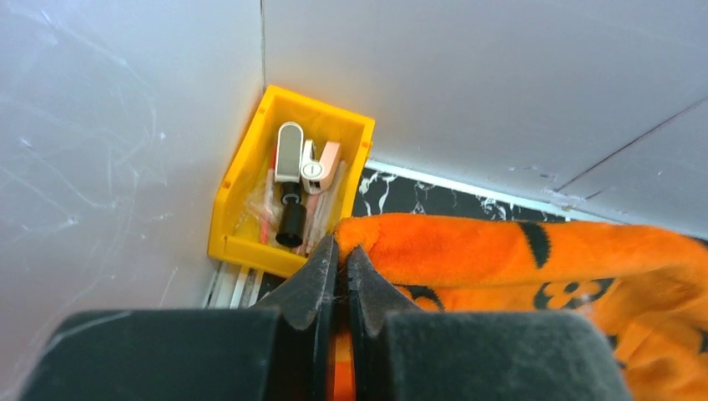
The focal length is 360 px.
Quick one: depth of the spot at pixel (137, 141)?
The camera is separated from the spot at pixel (137, 141) by 0.160 m.
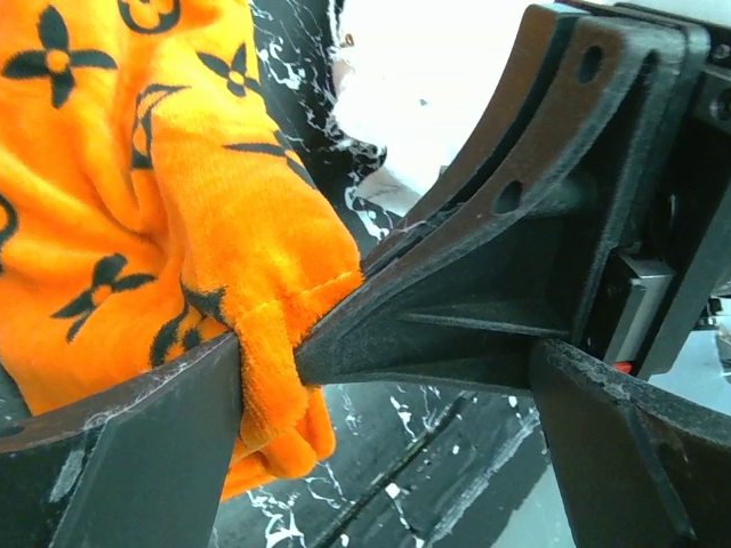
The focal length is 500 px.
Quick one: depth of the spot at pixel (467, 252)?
The camera is separated from the spot at pixel (467, 252) by 0.125 m.
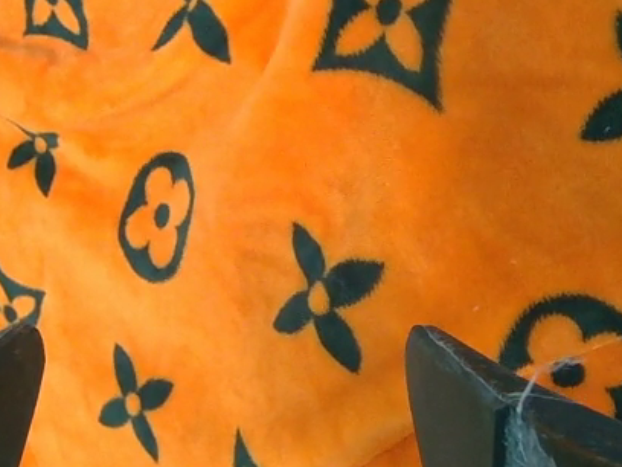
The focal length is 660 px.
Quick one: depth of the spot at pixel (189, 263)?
The camera is separated from the spot at pixel (189, 263) by 0.287 m.
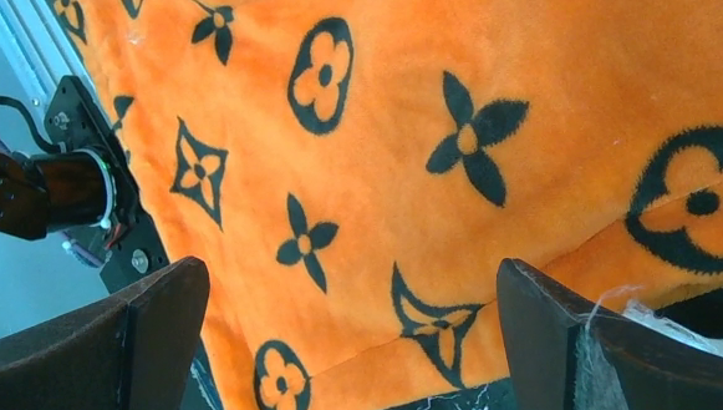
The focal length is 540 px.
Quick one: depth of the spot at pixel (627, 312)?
The camera is separated from the spot at pixel (627, 312) by 0.181 m.
